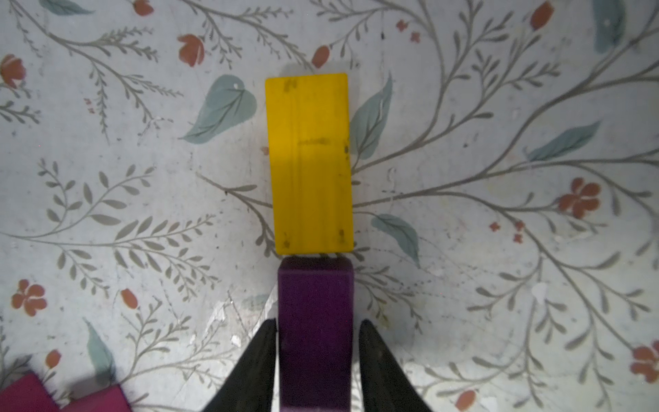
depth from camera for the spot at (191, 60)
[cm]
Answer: 9.4
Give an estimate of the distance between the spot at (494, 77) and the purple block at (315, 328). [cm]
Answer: 11.5
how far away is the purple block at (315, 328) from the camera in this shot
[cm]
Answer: 8.7
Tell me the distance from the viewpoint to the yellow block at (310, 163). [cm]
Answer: 8.3
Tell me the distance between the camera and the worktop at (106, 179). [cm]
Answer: 10.1
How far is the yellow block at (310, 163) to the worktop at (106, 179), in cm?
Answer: 9.1
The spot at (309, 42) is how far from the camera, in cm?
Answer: 9.2
